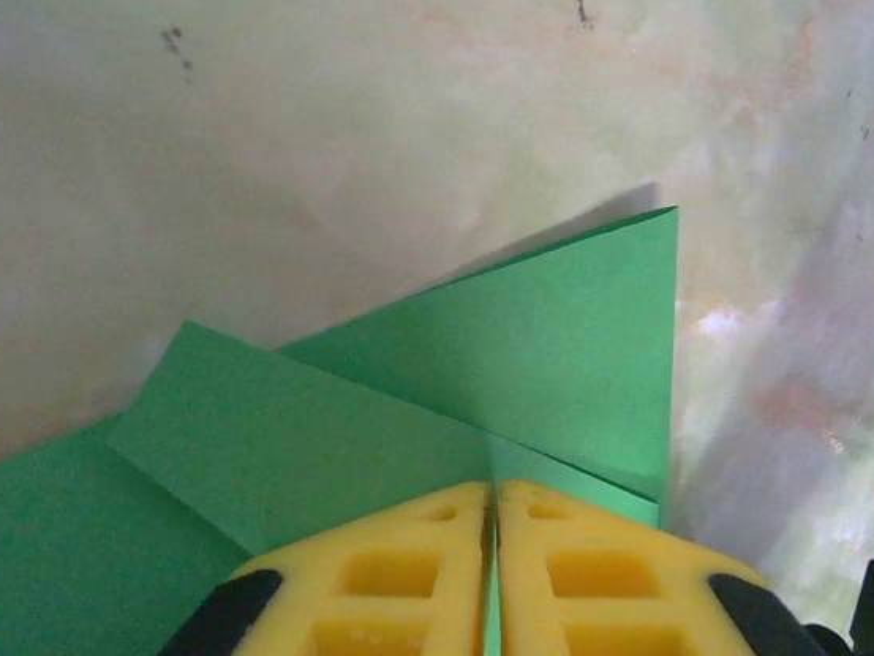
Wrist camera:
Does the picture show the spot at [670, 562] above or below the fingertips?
Below
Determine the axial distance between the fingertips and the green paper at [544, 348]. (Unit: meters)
Around 0.006 meters
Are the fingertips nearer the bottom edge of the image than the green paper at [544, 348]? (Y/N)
Y
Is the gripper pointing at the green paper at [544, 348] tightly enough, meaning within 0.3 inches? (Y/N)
N
